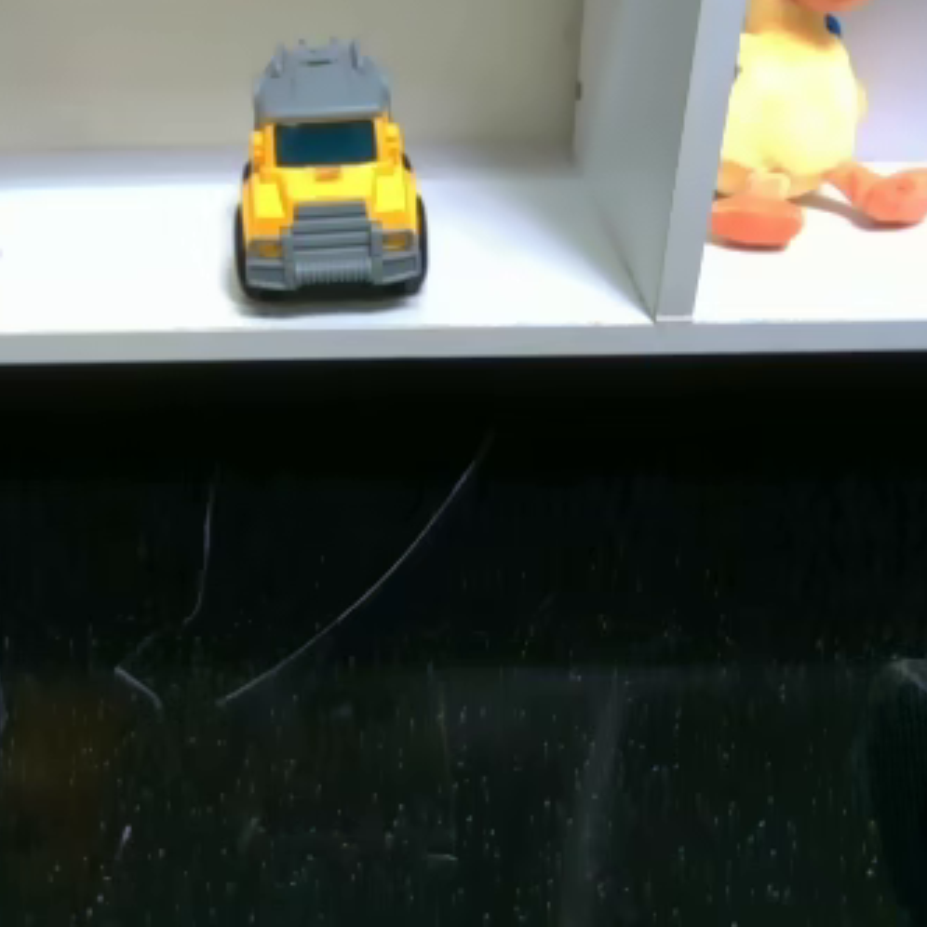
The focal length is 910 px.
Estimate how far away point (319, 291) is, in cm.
30.5
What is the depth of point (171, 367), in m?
0.458
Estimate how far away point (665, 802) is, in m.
0.254
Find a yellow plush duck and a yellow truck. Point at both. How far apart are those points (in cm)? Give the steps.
Yellow plush duck: pixel (799, 90), depth ≈ 33.3 cm
Yellow truck: pixel (333, 230), depth ≈ 28.2 cm
Gap in the image plane ≈ 18.1 cm
Depth gap = 33.3 − 28.2 = 5.1 cm
Distance = √(gap in the image plane² + depth gap²) = √(18.1² + 5.1²) = 18.8 cm
